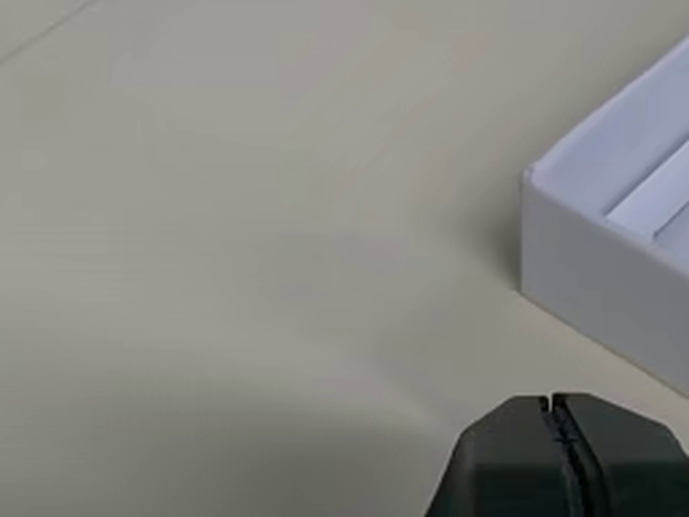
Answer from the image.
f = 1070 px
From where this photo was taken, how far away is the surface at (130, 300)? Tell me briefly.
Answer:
The depth of the surface at (130, 300) is 165 millimeters.
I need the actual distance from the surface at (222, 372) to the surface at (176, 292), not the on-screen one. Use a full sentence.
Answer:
The surface at (176, 292) lies at a distance from the surface at (222, 372) of about 18 millimeters.
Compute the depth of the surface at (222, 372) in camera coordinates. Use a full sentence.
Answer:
Along the camera's viewing axis, the surface at (222, 372) is 154 millimeters out.
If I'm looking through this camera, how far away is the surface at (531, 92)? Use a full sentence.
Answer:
The z-distance from the camera to the surface at (531, 92) is 191 millimeters.
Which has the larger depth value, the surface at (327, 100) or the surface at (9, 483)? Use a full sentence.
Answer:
Between the surface at (9, 483) and the surface at (327, 100), the one that lies farther from the camera is the surface at (327, 100).
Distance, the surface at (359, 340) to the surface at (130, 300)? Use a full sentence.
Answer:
The distance from the surface at (359, 340) to the surface at (130, 300) is 36 millimeters.
